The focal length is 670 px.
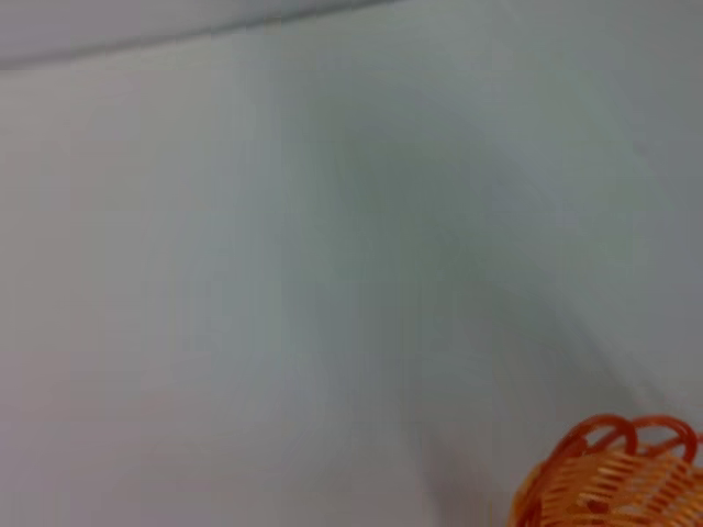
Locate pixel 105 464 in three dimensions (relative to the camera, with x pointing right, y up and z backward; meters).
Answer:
(-0.097, -0.081, -0.275)

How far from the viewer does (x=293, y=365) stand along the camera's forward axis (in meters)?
0.315

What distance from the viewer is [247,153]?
36.2 centimetres

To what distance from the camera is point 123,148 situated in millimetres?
345

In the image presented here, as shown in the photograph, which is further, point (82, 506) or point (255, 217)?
point (255, 217)

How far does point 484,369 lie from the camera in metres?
0.340

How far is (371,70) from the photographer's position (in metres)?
0.412

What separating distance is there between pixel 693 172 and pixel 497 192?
5.83 inches

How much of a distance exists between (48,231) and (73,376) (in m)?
0.072

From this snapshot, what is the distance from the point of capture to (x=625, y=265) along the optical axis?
0.394 metres

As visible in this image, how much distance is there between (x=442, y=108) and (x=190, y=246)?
0.182 metres

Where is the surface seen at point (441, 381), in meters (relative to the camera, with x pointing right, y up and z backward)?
(0.048, -0.057, -0.331)

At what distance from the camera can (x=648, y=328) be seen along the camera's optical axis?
0.379 meters

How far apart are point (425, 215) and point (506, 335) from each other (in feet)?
0.259

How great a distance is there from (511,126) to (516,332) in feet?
0.456

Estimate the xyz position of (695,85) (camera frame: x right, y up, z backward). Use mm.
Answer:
(251, 130, -482)

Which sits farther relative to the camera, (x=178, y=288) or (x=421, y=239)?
(x=421, y=239)

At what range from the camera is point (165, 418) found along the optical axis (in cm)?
28.9

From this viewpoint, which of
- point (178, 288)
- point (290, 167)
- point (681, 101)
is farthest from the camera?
point (681, 101)

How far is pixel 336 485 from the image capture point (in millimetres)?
295

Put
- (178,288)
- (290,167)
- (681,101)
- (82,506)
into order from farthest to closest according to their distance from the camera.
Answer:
1. (681,101)
2. (290,167)
3. (178,288)
4. (82,506)

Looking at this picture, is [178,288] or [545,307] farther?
[545,307]
